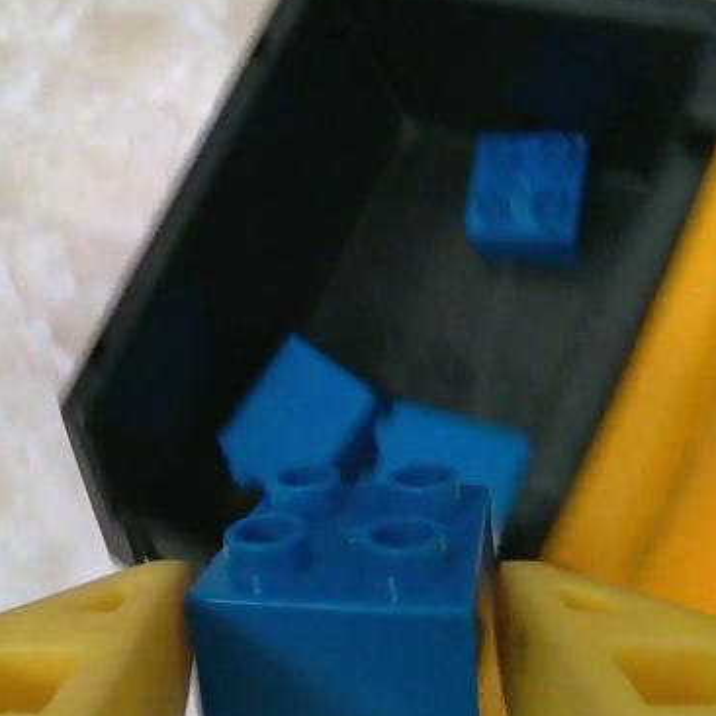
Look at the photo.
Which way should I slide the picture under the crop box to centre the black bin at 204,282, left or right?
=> Right
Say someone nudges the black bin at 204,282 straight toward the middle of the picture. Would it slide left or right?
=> Right
